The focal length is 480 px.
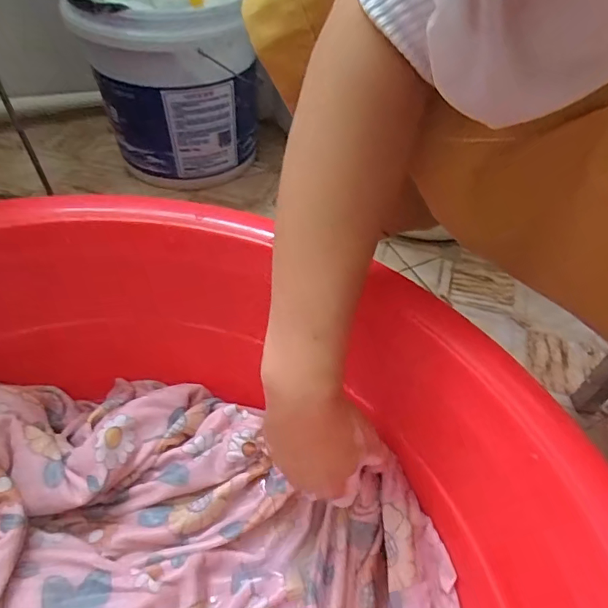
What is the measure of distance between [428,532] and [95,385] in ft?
1.11

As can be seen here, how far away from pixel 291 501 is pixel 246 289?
191mm

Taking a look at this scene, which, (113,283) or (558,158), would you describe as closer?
(558,158)

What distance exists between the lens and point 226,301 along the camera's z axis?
0.42 m

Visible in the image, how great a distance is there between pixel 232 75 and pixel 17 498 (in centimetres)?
54.9

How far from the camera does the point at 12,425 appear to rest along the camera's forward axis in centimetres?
40.2

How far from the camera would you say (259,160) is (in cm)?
80.3

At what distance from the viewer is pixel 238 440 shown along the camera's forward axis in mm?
435

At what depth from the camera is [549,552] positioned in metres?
0.27

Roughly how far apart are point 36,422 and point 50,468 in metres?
0.04

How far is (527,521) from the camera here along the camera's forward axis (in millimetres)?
288

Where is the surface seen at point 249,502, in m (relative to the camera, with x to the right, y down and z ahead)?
(-0.048, 0.179, 0.430)

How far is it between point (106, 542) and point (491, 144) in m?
0.42

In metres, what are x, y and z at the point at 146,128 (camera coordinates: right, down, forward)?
(-0.222, -0.248, 0.684)

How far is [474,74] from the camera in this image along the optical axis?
0.22m

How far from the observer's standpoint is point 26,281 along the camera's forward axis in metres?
0.41

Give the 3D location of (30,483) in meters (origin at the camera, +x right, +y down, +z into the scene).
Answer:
(-0.218, 0.144, 0.390)

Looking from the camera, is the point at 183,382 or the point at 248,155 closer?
the point at 183,382

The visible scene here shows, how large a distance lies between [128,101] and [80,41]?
82 millimetres

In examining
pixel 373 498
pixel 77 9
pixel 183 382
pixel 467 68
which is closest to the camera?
pixel 467 68

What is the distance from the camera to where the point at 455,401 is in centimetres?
32.4

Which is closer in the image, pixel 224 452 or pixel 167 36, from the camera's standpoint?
pixel 224 452

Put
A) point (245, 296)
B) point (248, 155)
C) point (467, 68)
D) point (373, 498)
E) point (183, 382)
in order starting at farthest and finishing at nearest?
point (248, 155)
point (183, 382)
point (245, 296)
point (373, 498)
point (467, 68)
